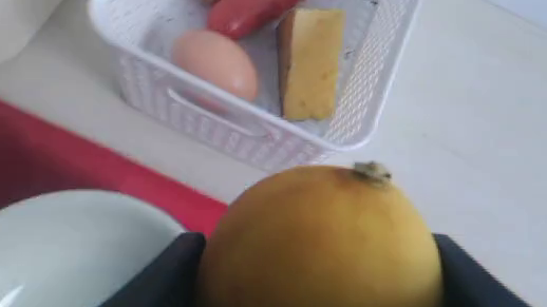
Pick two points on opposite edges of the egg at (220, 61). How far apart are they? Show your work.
True size: about 5.1 cm
Edges: (177, 40), (256, 79)
Size in the image = sqrt((256 - 177)^2 + (79 - 40)^2) = 88 px
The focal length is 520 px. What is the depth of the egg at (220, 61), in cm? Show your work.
Depth = focal length * true size / size in the image = 520 * 5.1 / 88 = 30.1 cm
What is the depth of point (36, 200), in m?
0.230
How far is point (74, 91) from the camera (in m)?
0.310
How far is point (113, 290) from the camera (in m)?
0.268
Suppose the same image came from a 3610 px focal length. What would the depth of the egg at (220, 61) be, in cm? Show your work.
Depth = focal length * true size / size in the image = 3610 * 5.1 / 88 = 209.2 cm
